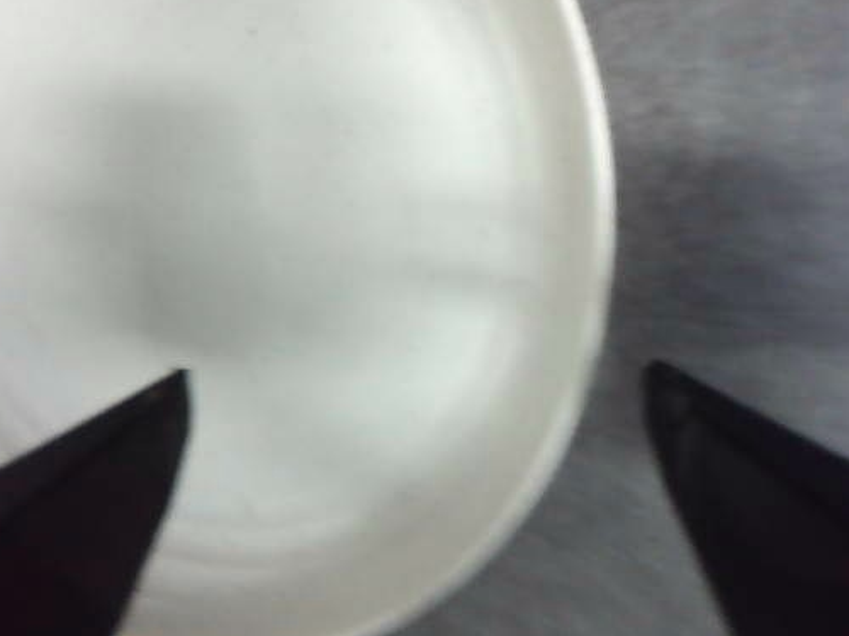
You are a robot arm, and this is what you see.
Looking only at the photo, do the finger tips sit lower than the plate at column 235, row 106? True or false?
True.
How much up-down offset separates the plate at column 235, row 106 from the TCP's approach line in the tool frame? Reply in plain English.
Approximately 3.9 cm up.
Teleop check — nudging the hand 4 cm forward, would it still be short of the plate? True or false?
true
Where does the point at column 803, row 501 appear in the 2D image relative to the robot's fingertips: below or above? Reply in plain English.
The point at column 803, row 501 appears below the robot's fingertips in the 2D image.
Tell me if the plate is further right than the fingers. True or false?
false
